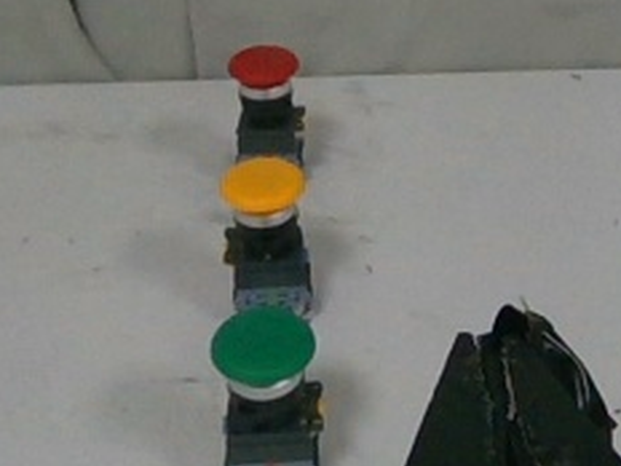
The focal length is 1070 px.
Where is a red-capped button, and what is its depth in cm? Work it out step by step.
Position in the image: (266, 62)
Edges: (228, 68), (298, 68)
Size in pixels = 298 − 228 = 70 px
True size ≈ 3.7 cm
Depth = focal length × true size / size in pixels = 1070 × 3.7 / 70 = 56.6 cm
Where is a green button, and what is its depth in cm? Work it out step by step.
Position in the image: (260, 344)
Edges: (217, 369), (305, 325)
Size in pixels = √((305 − 217)² + (369 − 325)²) = 98 px
True size ≈ 3.6 cm
Depth = focal length × true size / size in pixels = 1070 × 3.6 / 98 = 39.3 cm
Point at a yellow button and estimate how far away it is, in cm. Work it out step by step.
Position in the image: (266, 183)
Edges: (223, 186), (303, 186)
Size in pixels = 303 − 223 = 80 px
True size ≈ 3.6 cm
Depth = focal length × true size / size in pixels = 1070 × 3.6 / 80 = 48.1 cm
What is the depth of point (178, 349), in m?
0.497
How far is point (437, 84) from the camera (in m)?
0.700
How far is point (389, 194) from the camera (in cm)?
59.9
